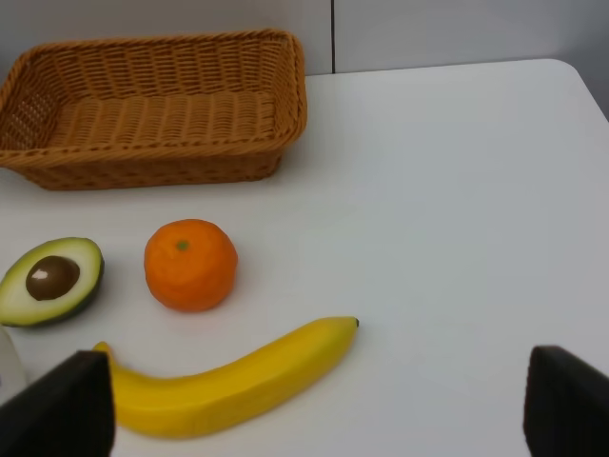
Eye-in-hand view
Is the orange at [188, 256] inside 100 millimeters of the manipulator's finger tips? no
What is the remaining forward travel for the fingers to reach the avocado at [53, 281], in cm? 28.5 centimeters
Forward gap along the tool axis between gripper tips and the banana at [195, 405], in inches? 7.9 inches
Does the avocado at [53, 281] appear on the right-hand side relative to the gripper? no
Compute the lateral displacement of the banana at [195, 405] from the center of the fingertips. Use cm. left 7.4 centimeters
